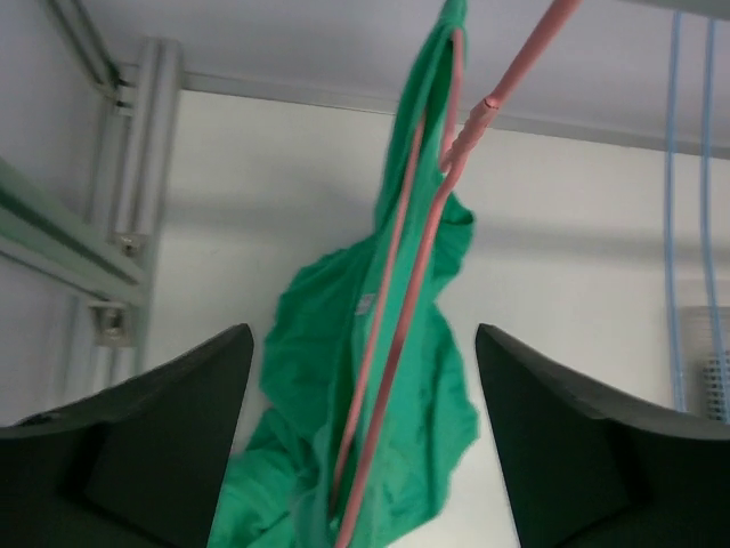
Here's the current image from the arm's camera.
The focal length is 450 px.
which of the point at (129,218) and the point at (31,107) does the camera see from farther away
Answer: The point at (129,218)
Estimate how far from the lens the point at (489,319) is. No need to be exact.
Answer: 58 centimeters
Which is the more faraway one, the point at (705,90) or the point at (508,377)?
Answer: The point at (705,90)
